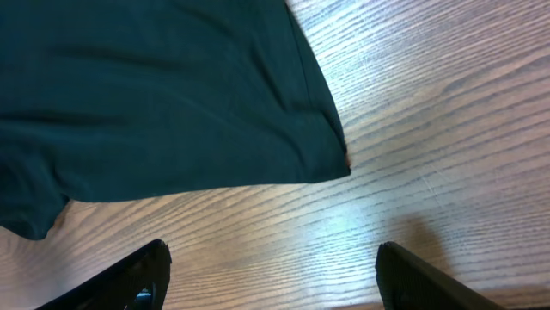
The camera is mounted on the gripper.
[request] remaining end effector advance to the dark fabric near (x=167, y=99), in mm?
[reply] Around 212 millimetres
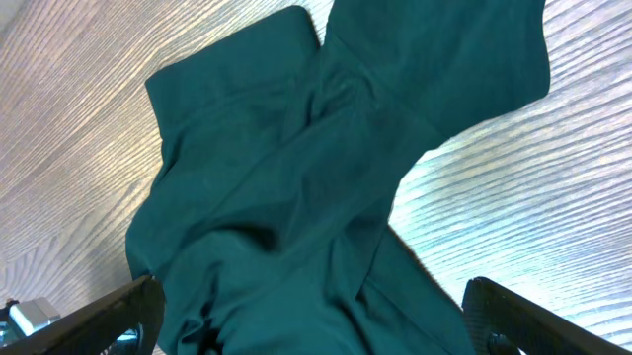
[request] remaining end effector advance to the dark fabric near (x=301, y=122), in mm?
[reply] Around 220 millimetres
